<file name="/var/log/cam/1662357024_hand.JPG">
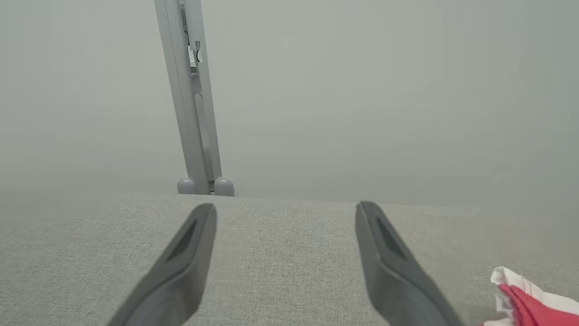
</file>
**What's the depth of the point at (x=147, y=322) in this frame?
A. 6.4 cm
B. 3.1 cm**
A

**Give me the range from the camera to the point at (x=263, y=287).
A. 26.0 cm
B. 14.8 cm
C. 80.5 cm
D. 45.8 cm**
A

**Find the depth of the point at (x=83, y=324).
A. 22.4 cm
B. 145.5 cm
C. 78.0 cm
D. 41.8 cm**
A

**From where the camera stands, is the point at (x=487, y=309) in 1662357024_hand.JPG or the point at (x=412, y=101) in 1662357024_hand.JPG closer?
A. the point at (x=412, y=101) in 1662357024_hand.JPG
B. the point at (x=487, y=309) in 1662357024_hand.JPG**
B

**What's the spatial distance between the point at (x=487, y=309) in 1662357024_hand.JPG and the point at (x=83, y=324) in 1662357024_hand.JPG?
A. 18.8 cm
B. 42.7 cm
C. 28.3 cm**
C

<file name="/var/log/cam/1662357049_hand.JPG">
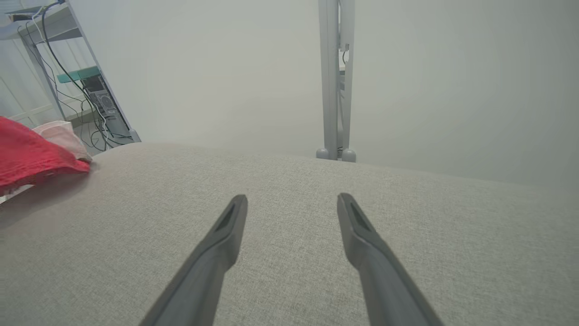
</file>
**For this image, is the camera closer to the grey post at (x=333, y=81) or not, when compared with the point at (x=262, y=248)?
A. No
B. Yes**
A

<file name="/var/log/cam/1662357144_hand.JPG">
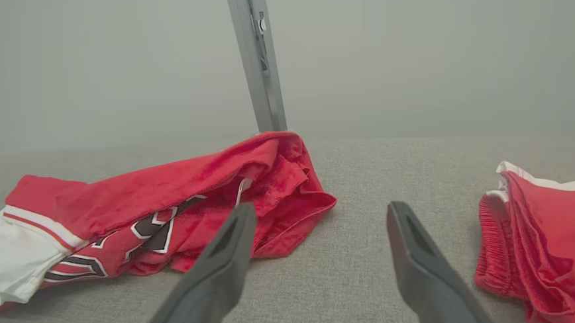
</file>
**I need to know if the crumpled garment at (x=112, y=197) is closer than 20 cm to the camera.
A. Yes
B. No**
B

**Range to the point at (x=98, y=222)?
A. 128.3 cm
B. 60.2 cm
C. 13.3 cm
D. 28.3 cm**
D

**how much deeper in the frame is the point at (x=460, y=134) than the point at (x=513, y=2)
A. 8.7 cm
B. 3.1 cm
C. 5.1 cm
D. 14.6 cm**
D

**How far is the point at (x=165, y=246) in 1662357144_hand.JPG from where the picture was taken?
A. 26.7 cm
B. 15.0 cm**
A

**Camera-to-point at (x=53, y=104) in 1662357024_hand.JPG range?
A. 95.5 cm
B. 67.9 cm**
B

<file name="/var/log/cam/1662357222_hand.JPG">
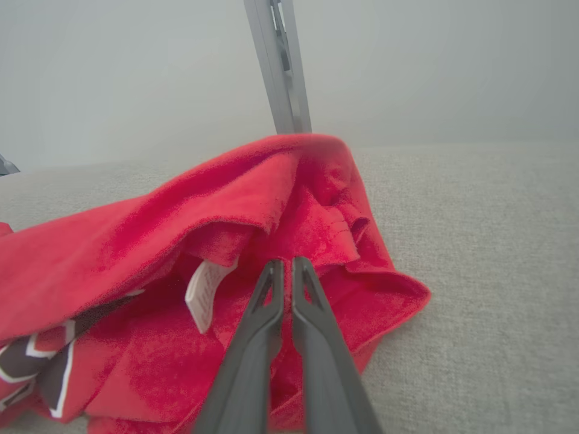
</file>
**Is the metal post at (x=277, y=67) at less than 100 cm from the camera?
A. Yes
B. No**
A

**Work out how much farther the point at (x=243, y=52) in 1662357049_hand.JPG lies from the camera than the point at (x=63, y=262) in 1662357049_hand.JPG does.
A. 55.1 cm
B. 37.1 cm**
B

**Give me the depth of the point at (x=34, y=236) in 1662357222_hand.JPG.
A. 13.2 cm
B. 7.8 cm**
A

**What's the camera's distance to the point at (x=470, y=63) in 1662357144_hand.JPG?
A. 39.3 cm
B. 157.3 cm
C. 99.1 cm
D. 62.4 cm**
D

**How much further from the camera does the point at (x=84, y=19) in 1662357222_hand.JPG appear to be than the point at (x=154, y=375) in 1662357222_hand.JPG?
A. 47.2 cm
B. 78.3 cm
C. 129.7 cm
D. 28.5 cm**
A

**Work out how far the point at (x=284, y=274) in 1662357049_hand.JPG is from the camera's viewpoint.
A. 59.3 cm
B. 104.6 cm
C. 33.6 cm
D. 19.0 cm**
D

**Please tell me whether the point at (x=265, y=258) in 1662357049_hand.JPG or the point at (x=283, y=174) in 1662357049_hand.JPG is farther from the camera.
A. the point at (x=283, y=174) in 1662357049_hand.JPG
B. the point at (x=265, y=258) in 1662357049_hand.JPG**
A

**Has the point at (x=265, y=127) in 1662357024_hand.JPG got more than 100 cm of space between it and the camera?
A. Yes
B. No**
B

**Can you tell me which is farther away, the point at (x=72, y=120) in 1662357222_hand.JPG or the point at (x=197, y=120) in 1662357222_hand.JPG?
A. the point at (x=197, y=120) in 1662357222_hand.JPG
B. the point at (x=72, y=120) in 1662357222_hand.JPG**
B

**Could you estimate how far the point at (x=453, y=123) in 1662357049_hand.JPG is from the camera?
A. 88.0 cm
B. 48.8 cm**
B

